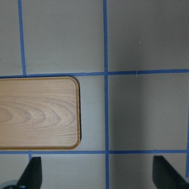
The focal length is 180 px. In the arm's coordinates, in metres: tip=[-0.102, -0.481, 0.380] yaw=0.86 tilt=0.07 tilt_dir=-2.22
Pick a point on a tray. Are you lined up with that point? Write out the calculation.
Tray: at (30, 114)
Where the gripper would land: (94, 100)
Offset right in the image ~ -0.197 m
Offset up in the image ~ -0.043 m
Image right, in the arm's axes = (cos(yaw), sin(yaw)) = (cos(0.86), sin(0.86)) = (0.652, 0.758)
Image up, in the arm's axes = (-sin(yaw), cos(yaw)) = (-0.758, 0.652)
Move = offset right * image right + offset up * image up = -0.197 * (0.652, 0.758) + (-0.043) * (-0.758, 0.652) = (-0.096, -0.177) m
Goal = tip + move = (-0.102, -0.481) + (-0.096, -0.177) = (-0.198, -0.658) m
Distance to move = sqrt((-0.096)**2 + (-0.177)**2) = 0.201 m
Lined up (within 0.02 m)? 0.201 >= 0.02, so no
